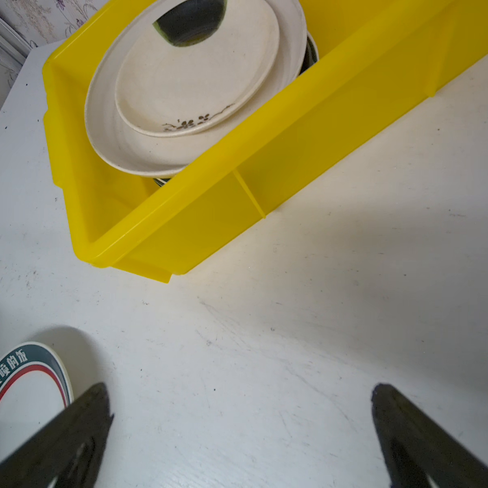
**Question:** Tell me how much farther the gripper must advance to line up with the yellow plastic bin seen at 394,48. Roughly is fine.
**Answer:** 122 mm

**Question:** What two moves in the plane at right angles to the fingers would put the TCP in line with the white plate seen at 142,155? Roughly is fine.
**Answer:** 80 mm left and 44 mm up

**Question:** Which way to the yellow plastic bin seen at 394,48 from the tool tip, left or right?
**Answer:** right

**Question:** How far ahead of your fingertips is the white plate seen at 142,155, counting only the way the gripper faces? Roughly is fine.
**Answer:** 183 mm

